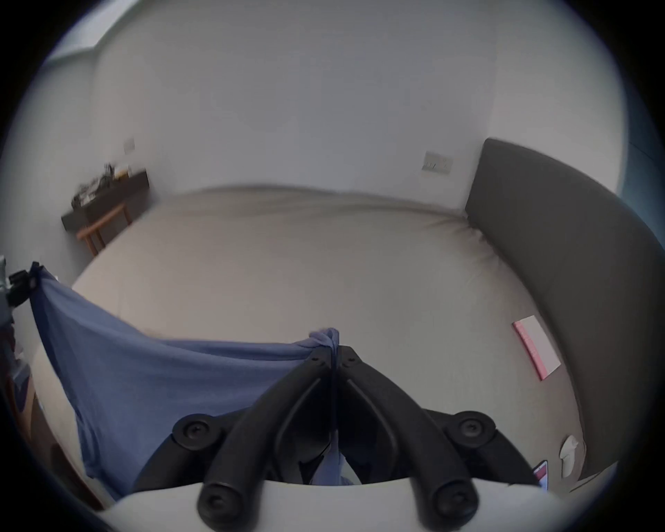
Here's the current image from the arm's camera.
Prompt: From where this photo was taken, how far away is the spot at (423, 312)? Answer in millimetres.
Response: 464 millimetres or so.

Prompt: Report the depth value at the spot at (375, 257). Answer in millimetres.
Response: It's about 627 millimetres away.

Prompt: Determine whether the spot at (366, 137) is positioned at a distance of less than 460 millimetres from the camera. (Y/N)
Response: N

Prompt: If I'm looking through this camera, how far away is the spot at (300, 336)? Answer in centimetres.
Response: About 40.1 centimetres from the camera.

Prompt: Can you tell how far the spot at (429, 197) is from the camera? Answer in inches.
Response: Somewhere near 41.4 inches.

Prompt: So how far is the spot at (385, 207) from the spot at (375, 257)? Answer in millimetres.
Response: My estimate is 443 millimetres.

